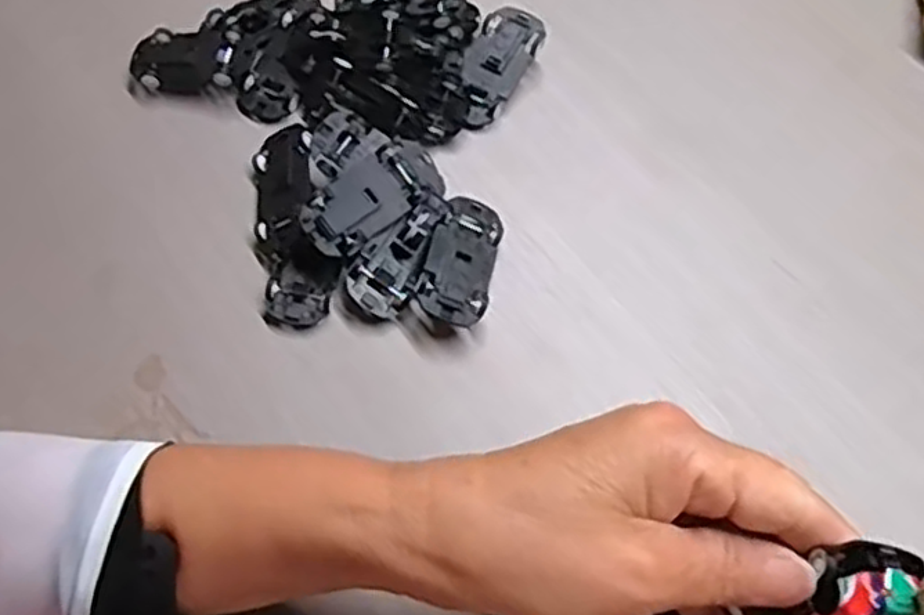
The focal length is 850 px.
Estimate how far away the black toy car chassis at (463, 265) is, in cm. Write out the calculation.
Endpoints: (480, 202), (437, 333)
Real size ≈ 6.1 cm
Size in the image = √((480 - 437)² + (333 - 202)²) = 138 px
Depth = focal length × real size / size in the image = 850 × 6.1 / 138 = 37.6 cm
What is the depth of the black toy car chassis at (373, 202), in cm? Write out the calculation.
Endpoints: (304, 233), (430, 159)
Real size ≈ 6.5 cm
Size in the image = √((430 - 304)² + (233 - 159)²) = 146 px
Depth = focal length × real size / size in the image = 850 × 6.5 / 146 = 37.8 cm
